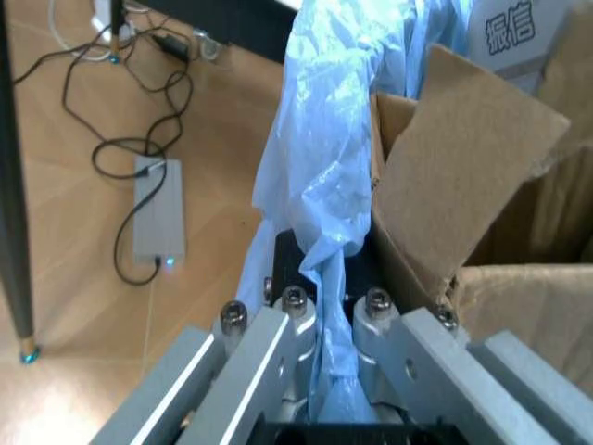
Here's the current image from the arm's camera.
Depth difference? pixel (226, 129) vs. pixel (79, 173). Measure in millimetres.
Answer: 322
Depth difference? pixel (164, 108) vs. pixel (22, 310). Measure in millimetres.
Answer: 581
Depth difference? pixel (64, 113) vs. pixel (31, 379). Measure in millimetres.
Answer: 266
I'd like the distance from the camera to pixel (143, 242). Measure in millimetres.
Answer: 859
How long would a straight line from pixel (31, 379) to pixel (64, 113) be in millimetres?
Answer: 604
